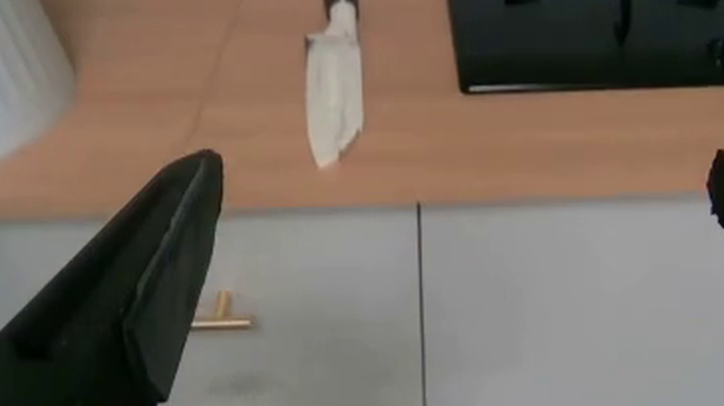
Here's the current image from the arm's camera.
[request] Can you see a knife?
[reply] yes
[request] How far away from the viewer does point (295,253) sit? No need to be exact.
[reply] 51 cm
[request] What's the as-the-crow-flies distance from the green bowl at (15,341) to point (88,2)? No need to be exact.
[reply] I can't tell, because I don't see any green bowl.
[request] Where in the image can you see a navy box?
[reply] This image doesn't seem to have a navy box in it.
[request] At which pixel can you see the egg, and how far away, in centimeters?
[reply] I'd need a view that shows the egg, and this one doesn't.
